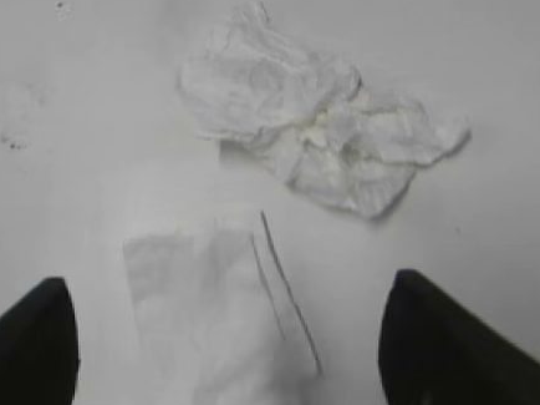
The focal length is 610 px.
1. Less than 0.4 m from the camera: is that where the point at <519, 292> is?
Yep.
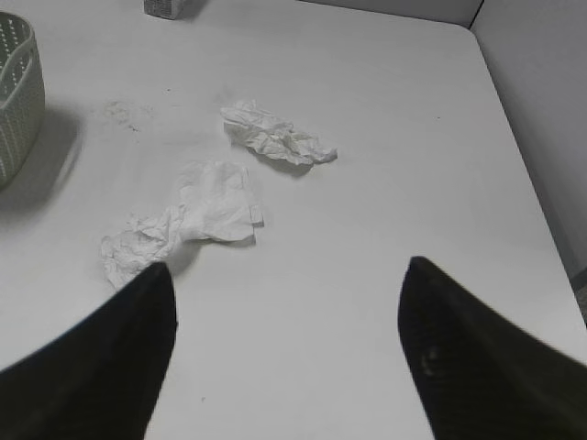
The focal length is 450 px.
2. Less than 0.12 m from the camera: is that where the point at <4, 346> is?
Nope.
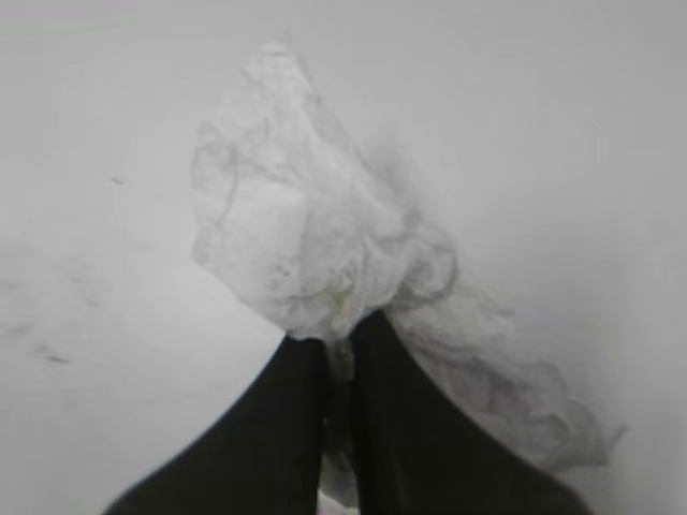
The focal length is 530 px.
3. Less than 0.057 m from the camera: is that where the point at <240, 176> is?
Nope.
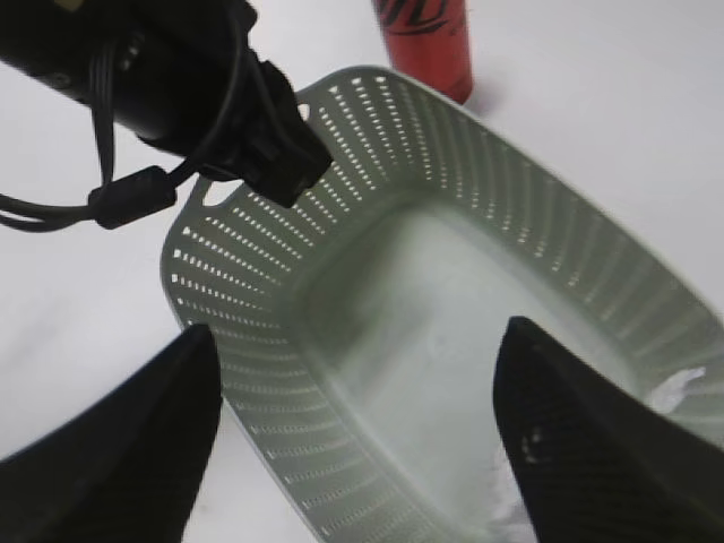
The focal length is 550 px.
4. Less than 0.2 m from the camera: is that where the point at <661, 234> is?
Nope.
